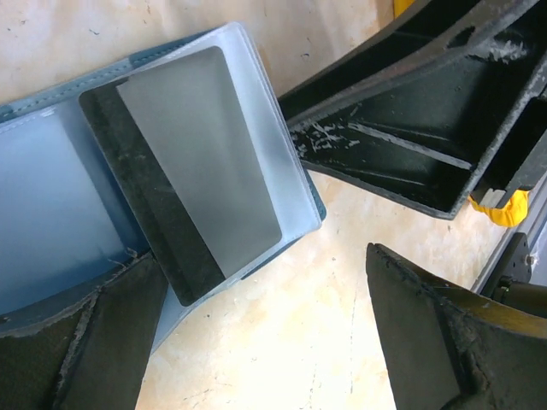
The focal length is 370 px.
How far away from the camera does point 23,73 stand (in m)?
0.12

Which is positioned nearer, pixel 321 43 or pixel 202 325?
pixel 202 325

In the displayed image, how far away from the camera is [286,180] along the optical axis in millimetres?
160

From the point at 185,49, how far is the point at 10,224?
8.0cm

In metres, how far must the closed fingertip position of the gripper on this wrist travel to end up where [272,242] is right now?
0.02

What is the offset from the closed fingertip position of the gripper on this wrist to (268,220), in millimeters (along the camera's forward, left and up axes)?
(14, -2, 12)

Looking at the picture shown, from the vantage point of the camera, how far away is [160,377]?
0.514 ft

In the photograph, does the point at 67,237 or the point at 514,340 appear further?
the point at 67,237

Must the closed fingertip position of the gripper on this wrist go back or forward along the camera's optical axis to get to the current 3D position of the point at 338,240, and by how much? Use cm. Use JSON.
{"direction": "forward", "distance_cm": 8.0}

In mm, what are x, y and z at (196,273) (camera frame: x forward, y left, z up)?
(143, 30, -27)

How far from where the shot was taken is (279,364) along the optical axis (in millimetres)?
203

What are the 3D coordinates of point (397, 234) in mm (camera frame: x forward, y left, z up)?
(274, -91, -22)

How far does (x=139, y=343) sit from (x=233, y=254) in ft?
0.16

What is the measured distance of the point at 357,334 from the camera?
0.822 feet

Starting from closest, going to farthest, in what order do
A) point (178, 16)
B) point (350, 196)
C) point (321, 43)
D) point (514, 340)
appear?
point (514, 340) < point (178, 16) < point (321, 43) < point (350, 196)

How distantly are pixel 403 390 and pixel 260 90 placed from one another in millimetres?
115

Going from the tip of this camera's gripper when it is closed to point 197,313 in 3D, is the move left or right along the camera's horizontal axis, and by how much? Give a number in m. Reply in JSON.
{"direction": "left", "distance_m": 0.030}

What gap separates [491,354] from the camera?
66 millimetres

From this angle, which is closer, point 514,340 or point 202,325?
point 514,340

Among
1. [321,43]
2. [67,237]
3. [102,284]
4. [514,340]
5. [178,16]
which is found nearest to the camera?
[514,340]

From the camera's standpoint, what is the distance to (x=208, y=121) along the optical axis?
0.13 metres

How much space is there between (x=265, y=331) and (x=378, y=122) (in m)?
0.12

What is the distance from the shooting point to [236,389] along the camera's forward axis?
0.606 ft

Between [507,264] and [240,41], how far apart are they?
39.8 centimetres

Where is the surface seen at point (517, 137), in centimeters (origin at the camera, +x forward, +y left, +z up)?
(13.3, -8.7, 2.4)

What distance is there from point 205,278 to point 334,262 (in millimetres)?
104

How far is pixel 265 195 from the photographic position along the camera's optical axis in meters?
0.16
